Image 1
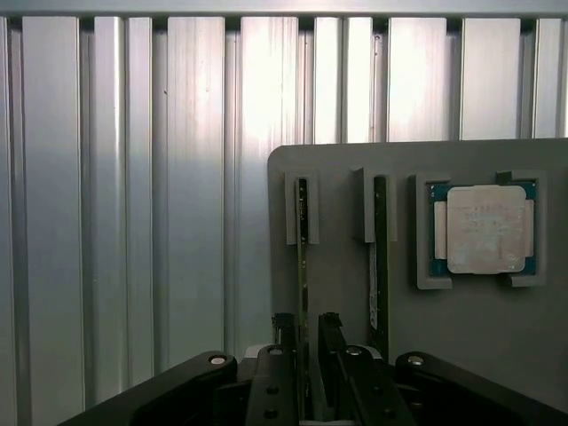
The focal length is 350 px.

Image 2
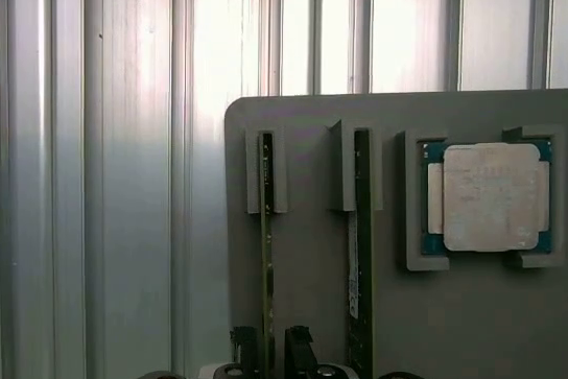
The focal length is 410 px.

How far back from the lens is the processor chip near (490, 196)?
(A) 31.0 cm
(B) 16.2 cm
(B)

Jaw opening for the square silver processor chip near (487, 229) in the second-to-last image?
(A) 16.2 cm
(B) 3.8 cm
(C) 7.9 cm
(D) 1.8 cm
(B)

